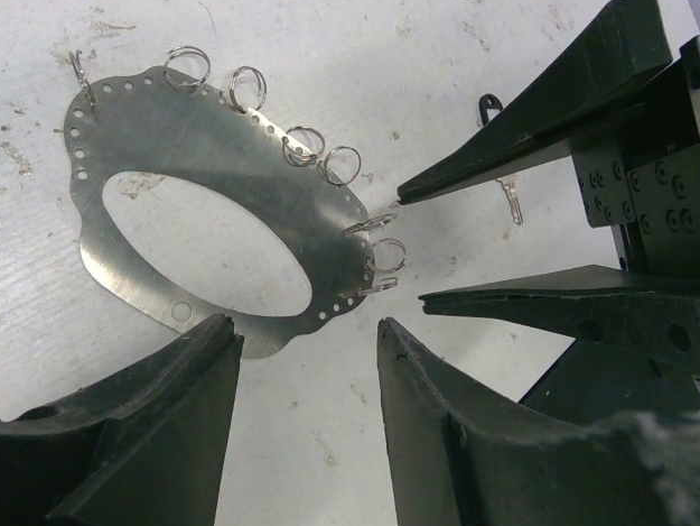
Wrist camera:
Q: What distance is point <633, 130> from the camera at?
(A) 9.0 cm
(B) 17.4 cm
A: B
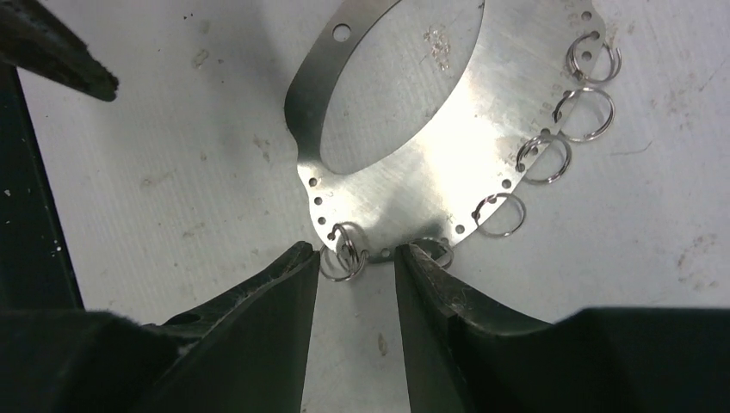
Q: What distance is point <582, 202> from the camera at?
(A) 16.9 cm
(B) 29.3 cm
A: A
